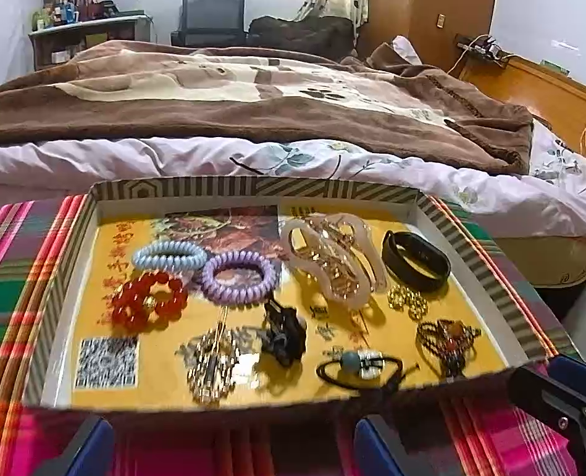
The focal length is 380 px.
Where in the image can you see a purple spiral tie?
[239, 275]

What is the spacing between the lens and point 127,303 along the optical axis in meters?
0.214

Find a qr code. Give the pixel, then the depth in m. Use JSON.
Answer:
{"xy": [108, 362], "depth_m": 0.197}

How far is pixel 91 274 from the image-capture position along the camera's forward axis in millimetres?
259

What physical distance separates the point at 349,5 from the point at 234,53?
1259 mm

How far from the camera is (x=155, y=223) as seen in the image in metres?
0.323

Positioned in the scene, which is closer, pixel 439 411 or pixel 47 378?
pixel 47 378

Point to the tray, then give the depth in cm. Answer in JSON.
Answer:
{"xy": [56, 312], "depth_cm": 19.5}

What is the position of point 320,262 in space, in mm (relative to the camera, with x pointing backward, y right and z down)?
(-285, 20, 18)

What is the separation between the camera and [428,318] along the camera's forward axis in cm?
27.7

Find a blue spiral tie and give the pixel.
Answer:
(170, 257)

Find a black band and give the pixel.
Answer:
(417, 260)

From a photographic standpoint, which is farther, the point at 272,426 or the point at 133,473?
the point at 272,426

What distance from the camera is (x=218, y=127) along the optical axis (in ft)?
2.268

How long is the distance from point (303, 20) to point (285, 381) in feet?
8.892

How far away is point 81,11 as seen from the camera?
200.2 centimetres

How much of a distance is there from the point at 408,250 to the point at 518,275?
0.486 feet

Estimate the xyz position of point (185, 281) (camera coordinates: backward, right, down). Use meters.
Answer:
(-0.263, -0.077, 0.030)

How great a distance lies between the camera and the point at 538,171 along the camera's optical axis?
3.237 feet

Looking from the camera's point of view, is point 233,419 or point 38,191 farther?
point 38,191

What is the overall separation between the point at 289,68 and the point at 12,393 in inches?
64.21

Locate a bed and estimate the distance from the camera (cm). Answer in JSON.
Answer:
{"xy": [241, 133], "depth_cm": 69.8}

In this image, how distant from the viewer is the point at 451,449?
188mm
